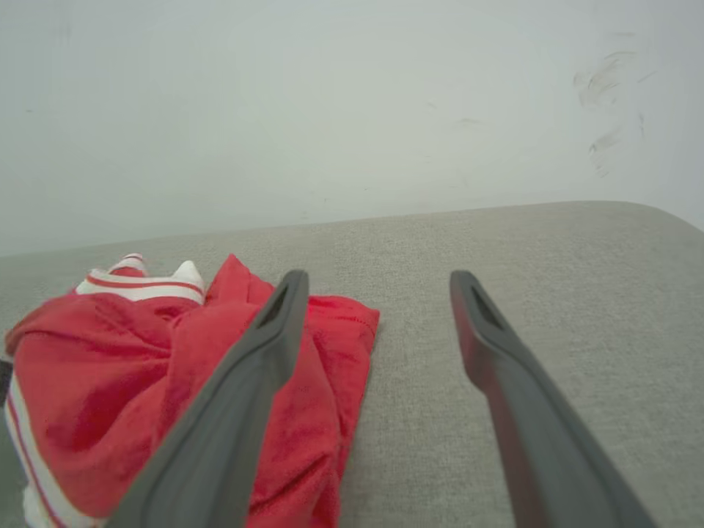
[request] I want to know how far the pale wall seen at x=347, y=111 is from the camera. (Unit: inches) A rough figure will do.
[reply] 21 inches
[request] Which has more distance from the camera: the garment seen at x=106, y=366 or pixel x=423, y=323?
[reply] pixel x=423, y=323
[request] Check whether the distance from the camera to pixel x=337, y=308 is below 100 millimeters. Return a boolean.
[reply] false
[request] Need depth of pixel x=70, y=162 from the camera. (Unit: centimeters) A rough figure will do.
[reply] 59 centimeters
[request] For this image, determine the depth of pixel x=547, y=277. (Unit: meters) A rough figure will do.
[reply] 0.28 meters
